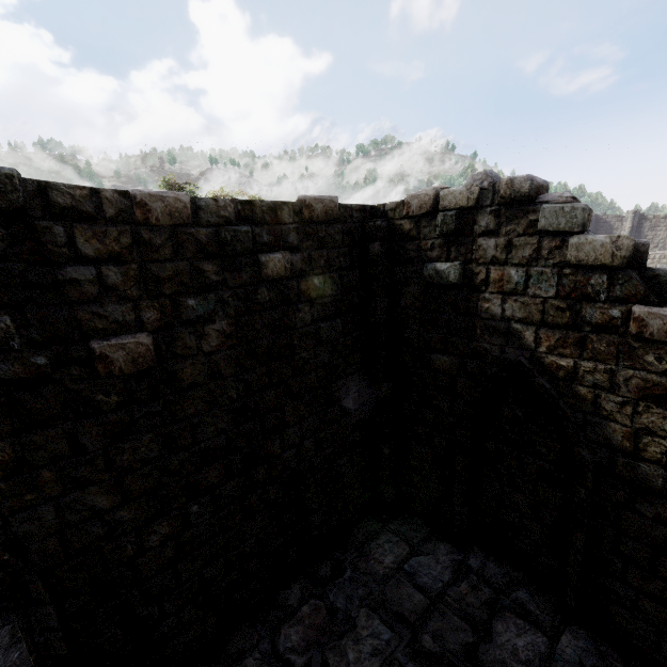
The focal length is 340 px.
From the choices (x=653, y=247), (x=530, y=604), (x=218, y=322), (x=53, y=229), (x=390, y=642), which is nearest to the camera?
(x=53, y=229)

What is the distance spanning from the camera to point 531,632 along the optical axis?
18.0 feet

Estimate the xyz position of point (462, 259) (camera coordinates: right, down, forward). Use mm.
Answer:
(2174, -1254, 5756)

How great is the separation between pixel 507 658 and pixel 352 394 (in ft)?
15.4

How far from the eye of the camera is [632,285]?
4288 mm

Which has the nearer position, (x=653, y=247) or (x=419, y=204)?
(x=419, y=204)

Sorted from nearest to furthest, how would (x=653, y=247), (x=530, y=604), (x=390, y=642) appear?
(x=390, y=642)
(x=530, y=604)
(x=653, y=247)

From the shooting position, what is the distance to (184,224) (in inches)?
160

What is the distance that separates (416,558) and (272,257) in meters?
6.39

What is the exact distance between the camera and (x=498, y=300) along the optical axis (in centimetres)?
546

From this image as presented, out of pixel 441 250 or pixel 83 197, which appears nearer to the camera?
pixel 83 197

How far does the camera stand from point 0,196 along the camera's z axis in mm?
2946

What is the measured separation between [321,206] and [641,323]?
4.71 metres

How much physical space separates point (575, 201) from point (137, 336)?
5859 mm

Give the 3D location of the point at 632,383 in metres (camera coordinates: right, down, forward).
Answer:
(3.93, 0.65, 4.47)

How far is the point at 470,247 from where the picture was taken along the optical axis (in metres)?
5.63

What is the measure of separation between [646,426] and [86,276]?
6964 millimetres

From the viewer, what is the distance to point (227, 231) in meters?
4.43

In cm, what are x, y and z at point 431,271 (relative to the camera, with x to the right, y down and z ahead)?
(174, -111, 607)

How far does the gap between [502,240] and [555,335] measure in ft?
5.35

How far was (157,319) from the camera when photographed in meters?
4.10

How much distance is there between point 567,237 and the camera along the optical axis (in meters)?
4.67

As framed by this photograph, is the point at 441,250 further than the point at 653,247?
No
